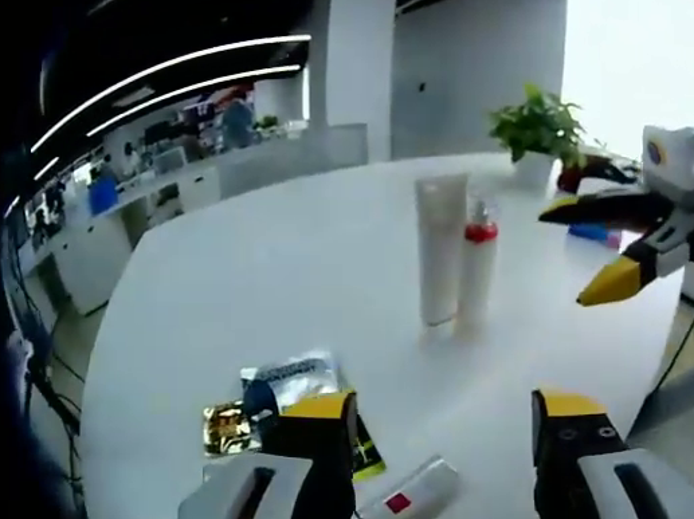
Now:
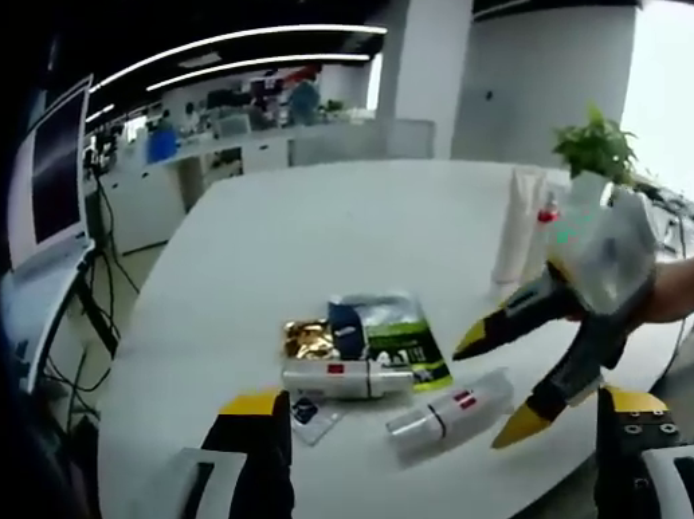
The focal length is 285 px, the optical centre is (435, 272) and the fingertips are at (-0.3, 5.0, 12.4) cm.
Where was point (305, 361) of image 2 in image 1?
[226, 457]
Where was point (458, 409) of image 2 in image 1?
[390, 513]
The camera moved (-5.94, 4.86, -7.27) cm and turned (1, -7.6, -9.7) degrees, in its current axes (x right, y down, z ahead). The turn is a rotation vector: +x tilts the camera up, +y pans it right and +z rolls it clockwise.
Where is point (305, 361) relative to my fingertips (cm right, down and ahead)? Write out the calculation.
In image 1: (226, 457)
Lens distortion: too large to triangulate
Depth ≈ 23.0 cm
Right of the camera ≈ -11.8 cm
Down from the camera ≈ 8.1 cm
From the fingertips = (right, down, depth) - fingertips = (-11.8, 8.1, 23.0) - (-0.3, 5.0, 12.4) = (-11.5, 3.1, 10.6) cm
Would closing now pinch that exact spot? no
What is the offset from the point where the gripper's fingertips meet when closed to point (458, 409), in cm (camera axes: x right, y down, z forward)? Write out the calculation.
In image 1: (390, 513)
Lens distortion: too large to triangulate
Depth ≈ 21.6 cm
Right of the camera ≈ 1.9 cm
Down from the camera ≈ 11.4 cm
From the fingertips = (right, down, depth) - fingertips = (1.9, 11.4, 21.6) - (-0.3, 5.0, 12.4) = (2.2, 6.4, 9.2) cm
Would closing now pinch that exact spot? no
